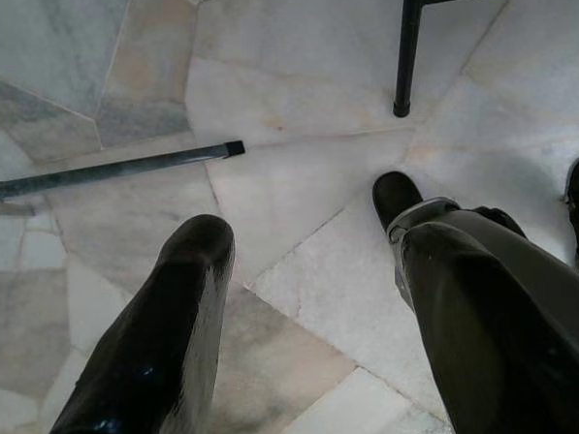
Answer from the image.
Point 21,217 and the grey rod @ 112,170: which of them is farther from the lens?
Point 21,217 is further.
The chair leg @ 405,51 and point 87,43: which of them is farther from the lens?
Point 87,43 is further.
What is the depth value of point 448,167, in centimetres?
59.4cm from the camera.
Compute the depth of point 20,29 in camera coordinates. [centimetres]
That's 67.8cm.
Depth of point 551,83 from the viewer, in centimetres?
55.7cm.
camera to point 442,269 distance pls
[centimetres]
Looks like 8.0cm.
